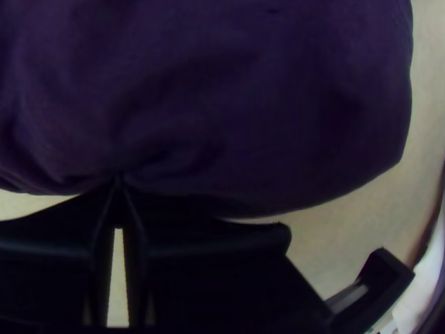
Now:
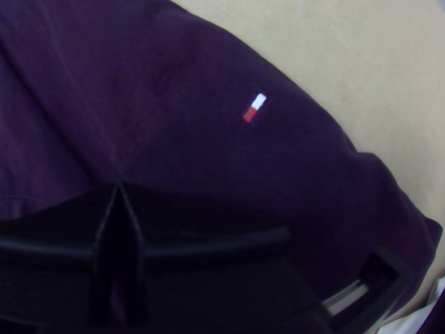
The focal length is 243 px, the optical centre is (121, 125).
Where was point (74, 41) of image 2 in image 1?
out of view
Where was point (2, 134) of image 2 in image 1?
out of view
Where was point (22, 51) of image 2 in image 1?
out of view
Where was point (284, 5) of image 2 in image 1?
out of view
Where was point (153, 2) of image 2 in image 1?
out of view
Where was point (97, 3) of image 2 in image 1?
out of view
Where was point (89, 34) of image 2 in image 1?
out of view
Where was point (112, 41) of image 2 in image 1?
out of view
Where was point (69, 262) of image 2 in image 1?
on the gripper
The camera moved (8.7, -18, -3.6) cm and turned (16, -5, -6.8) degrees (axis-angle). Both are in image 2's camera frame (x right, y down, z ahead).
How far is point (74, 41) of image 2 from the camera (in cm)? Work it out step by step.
In image 1: out of view, so can't triangulate
Depth by eye: about 13.8 cm
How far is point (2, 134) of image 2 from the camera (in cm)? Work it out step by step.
In image 1: out of view, so can't triangulate
Depth by eye: about 14.5 cm
